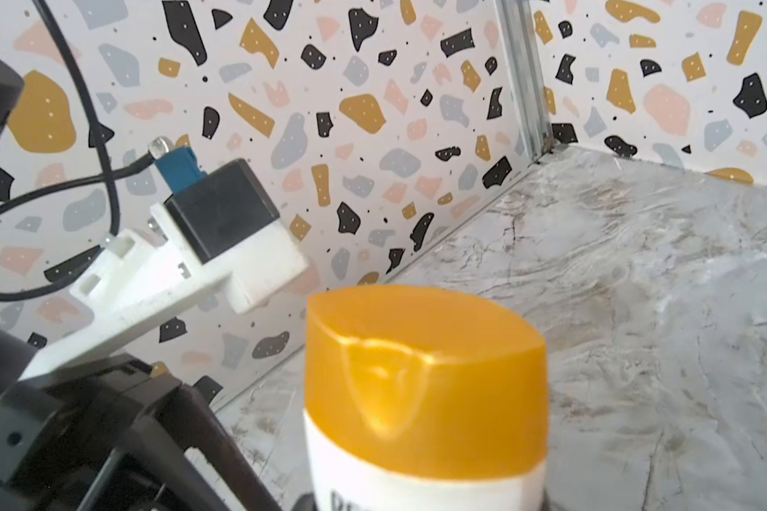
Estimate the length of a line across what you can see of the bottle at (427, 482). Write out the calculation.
Actual span ≈ 3.5 cm
Edge pixels: (311, 482), (544, 482)
Apparent span = 544 − 311 = 233 px
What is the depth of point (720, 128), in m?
0.53
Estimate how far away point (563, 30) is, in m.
0.63
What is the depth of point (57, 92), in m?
0.44
